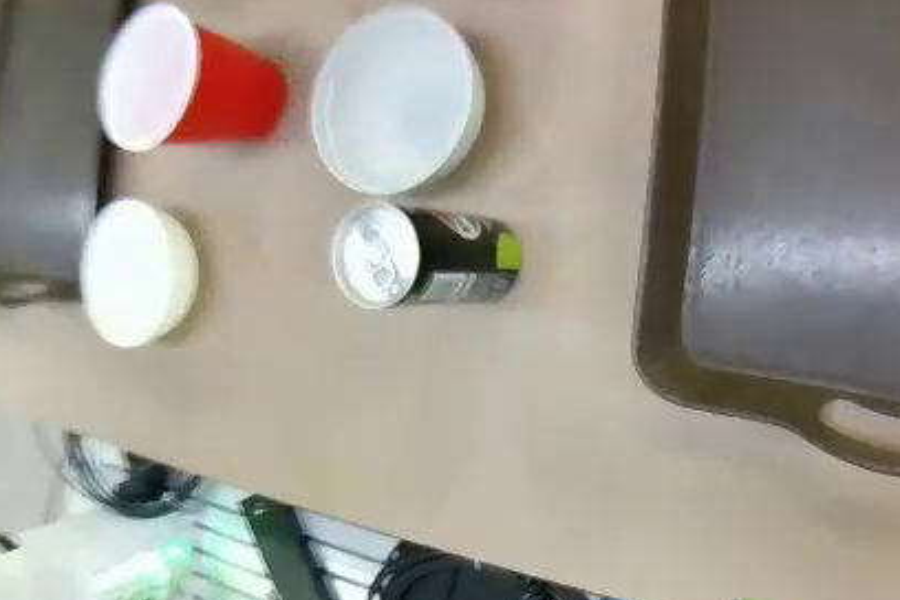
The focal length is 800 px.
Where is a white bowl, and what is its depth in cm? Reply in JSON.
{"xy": [400, 89], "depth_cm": 47.6}
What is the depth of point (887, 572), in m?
0.388
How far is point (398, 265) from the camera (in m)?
0.373
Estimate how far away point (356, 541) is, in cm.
73.7
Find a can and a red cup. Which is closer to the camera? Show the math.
Can: at (400, 254), depth ≈ 37.2 cm
Red cup: at (179, 82), depth ≈ 44.6 cm
Compare the depths: 37.2 < 44.6
Answer: can
